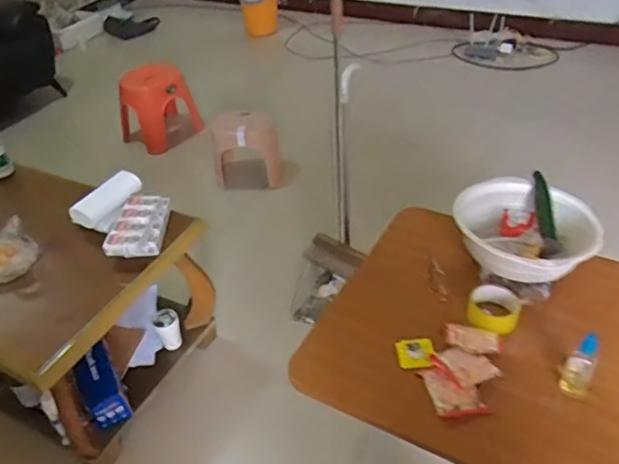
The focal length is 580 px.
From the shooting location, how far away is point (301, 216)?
2.33 metres

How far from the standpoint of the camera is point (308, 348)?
1077mm

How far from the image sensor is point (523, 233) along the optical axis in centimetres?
122.5

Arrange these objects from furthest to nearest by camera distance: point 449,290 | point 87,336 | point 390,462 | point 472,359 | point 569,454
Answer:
point 390,462
point 87,336
point 449,290
point 472,359
point 569,454

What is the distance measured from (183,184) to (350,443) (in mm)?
1184

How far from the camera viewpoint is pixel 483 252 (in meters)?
1.08

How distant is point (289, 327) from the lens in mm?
1798

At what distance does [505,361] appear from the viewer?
3.383 feet

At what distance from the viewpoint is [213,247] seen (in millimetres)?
1736

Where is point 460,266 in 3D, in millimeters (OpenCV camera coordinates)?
(312, 72, 1220)

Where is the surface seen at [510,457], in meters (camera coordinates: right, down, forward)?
(0.310, 0.350, 0.915)

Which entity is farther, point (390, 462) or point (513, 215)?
point (390, 462)

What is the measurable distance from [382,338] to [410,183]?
42.34 inches

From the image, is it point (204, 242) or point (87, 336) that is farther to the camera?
point (204, 242)

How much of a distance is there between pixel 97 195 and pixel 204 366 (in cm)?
56.2

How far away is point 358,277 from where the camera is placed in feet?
3.98

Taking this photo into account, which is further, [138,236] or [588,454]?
[138,236]

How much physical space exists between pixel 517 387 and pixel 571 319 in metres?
0.21

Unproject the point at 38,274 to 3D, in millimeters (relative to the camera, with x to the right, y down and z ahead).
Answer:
(-649, 101, 1375)

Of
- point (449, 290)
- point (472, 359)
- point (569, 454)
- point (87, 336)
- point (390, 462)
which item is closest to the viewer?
point (569, 454)

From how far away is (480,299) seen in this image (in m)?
1.13

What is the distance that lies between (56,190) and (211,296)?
516 millimetres

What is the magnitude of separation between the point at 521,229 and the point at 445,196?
0.88 meters
